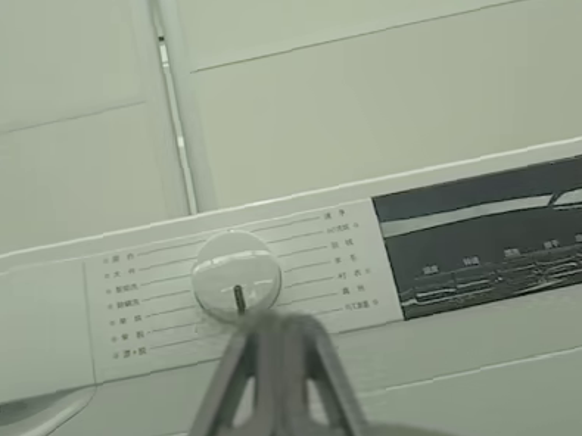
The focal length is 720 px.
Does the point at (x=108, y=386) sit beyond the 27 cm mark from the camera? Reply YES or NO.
YES

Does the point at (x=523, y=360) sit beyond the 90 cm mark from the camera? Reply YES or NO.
NO

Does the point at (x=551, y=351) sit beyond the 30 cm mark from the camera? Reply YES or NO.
YES

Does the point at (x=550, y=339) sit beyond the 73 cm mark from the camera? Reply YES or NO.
NO

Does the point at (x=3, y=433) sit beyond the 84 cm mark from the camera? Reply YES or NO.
NO

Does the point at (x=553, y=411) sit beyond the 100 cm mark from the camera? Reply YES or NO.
NO

